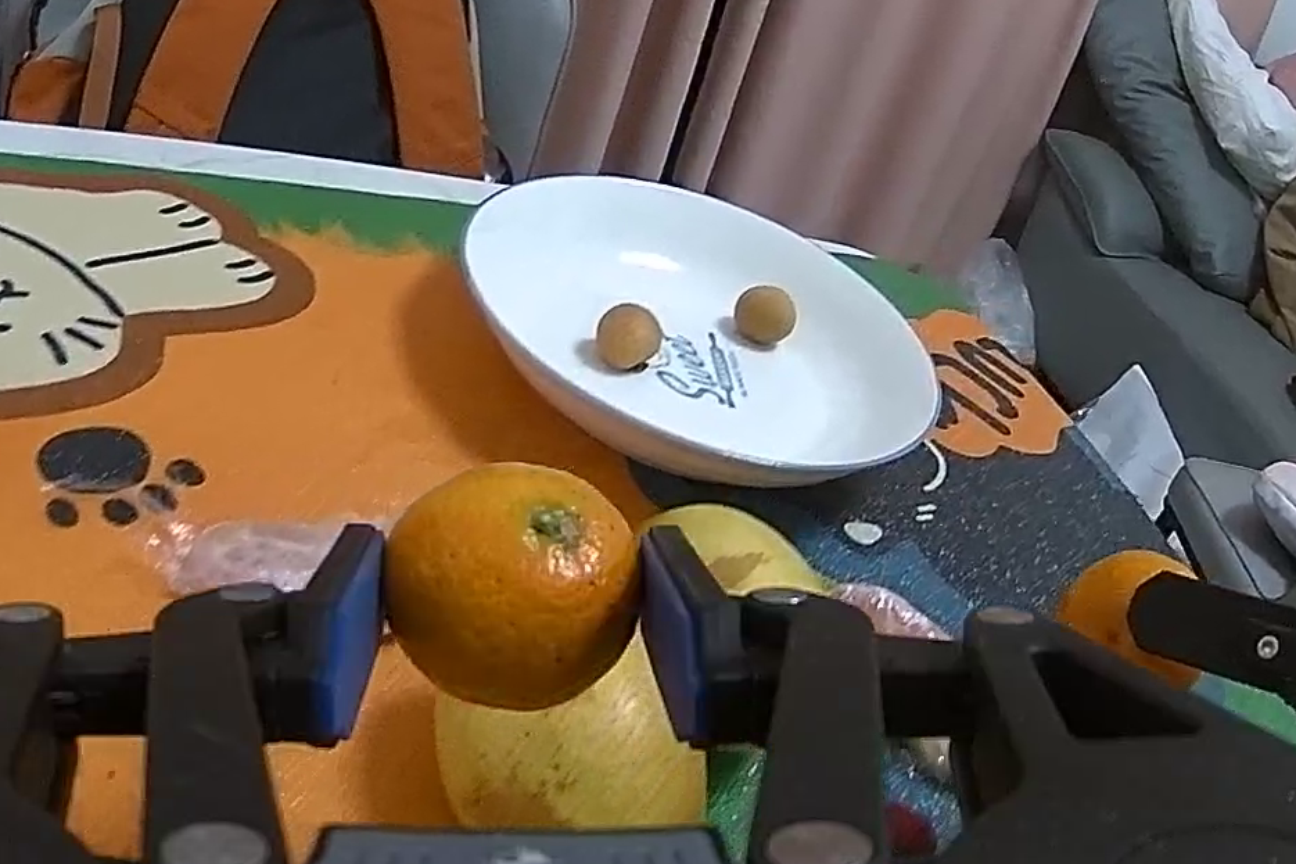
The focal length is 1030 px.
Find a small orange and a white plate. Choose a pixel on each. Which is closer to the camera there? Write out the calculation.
Small orange: at (509, 577), depth ≈ 12.5 cm
White plate: at (840, 395), depth ≈ 42.8 cm
Comparison: 12.5 < 42.8
Closer to the camera: small orange
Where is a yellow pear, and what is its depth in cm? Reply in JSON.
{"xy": [600, 759], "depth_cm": 20.1}
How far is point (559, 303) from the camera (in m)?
0.43
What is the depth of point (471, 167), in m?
0.74
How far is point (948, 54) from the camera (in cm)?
175.8
